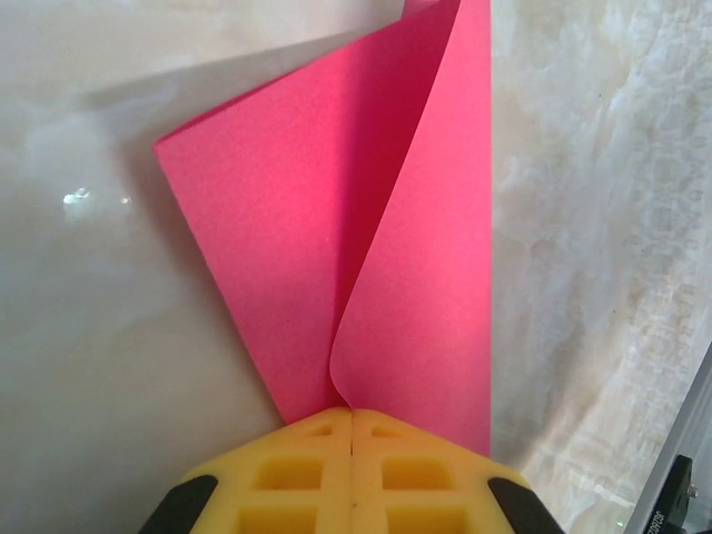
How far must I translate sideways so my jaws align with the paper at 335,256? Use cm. left by 0.3
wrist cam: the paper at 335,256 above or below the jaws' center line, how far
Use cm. up by 3.8
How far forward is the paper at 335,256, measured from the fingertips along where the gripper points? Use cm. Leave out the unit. 0.6
